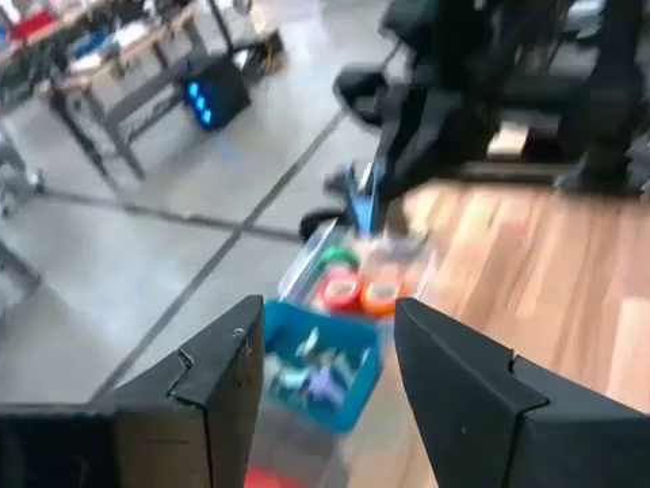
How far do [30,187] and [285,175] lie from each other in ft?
9.259

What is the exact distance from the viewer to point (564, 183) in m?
0.703

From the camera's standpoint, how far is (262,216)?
253.3 cm

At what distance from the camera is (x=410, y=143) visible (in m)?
0.298

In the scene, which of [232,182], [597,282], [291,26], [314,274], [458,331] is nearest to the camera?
[458,331]

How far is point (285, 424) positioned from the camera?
55.7 cm

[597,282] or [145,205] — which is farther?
[145,205]

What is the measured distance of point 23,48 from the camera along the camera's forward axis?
3277 mm

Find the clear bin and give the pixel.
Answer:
(314,265)

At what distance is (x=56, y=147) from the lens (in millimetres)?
4671

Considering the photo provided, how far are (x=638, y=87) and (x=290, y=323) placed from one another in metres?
0.542

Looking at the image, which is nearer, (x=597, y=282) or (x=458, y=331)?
(x=458, y=331)

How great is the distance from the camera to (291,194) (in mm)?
2608

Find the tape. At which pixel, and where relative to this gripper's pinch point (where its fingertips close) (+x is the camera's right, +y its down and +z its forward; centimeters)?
(359, 290), offset (4.6, 4.5, 50.9)

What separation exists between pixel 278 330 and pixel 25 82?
412.0 cm

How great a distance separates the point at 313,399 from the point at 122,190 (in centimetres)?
337.2

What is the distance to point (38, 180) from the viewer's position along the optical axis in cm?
398.0

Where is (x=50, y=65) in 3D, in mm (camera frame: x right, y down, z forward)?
(-2123, -1381, 3213)

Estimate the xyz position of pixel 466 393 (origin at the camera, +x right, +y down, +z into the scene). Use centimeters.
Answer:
(2.3, 2.4, 7.2)
